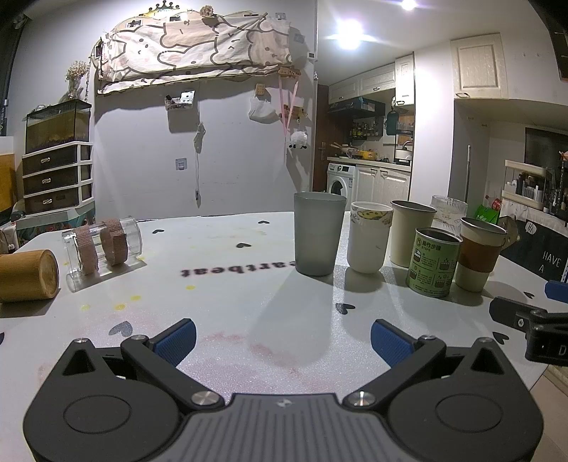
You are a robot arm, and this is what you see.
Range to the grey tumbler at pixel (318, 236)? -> I'd estimate 36.0 centimeters.
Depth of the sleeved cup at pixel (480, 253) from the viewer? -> About 31.4 centimeters from the camera.
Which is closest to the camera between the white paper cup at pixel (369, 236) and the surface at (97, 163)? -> The white paper cup at pixel (369, 236), I think.
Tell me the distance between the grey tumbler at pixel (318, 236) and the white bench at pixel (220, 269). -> Around 15.2 centimeters.
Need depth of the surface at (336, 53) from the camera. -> Maybe 192.6 centimeters.
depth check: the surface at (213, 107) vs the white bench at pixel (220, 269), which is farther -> Looks like the surface at (213, 107).
